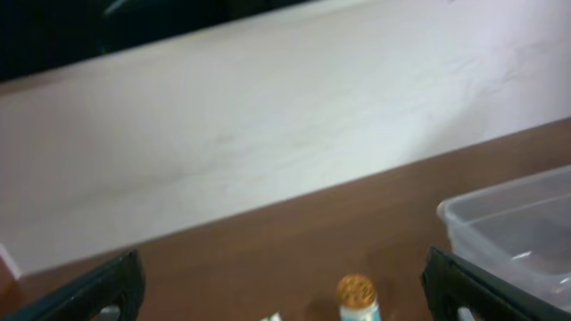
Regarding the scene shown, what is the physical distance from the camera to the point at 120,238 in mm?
642

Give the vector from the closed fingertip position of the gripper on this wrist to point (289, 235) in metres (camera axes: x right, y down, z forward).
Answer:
(0.007, 0.100, 0.428)

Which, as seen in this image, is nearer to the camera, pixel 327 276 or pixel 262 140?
pixel 327 276

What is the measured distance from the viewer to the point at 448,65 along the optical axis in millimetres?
628

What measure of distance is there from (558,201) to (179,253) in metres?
0.58

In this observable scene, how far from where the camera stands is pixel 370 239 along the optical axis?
455 millimetres

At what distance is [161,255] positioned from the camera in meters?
0.57

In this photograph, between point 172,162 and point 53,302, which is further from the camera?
point 172,162

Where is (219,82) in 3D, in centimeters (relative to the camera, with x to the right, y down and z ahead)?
(-13.5, -16.0, 58.3)

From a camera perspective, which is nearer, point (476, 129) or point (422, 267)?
point (422, 267)

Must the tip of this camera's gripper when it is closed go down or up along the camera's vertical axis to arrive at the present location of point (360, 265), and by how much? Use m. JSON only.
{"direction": "down", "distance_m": 0.112}

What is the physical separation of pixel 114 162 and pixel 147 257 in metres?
0.21

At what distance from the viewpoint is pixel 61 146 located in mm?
579

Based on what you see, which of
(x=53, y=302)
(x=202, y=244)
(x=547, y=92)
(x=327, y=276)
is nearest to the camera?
(x=53, y=302)

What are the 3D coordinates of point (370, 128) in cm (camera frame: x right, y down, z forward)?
(18.9, -7.3, 64.7)

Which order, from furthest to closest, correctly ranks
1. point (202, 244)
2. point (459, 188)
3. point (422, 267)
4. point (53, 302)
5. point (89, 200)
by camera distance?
point (89, 200), point (202, 244), point (459, 188), point (422, 267), point (53, 302)

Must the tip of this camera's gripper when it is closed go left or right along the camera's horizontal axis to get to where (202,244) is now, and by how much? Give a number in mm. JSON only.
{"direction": "left", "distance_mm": 165}

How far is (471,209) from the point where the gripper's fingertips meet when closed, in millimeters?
308

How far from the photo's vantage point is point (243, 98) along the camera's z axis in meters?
0.60

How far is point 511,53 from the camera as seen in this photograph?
0.64 m

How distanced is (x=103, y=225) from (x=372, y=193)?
0.58 metres

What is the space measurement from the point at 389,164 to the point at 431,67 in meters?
0.23

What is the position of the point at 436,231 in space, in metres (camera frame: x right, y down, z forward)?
(0.226, 0.105, 0.433)

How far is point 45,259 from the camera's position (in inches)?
24.95

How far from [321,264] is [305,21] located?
1.480 ft

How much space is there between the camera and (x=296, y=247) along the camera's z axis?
0.48 m

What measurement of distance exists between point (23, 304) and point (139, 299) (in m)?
0.65
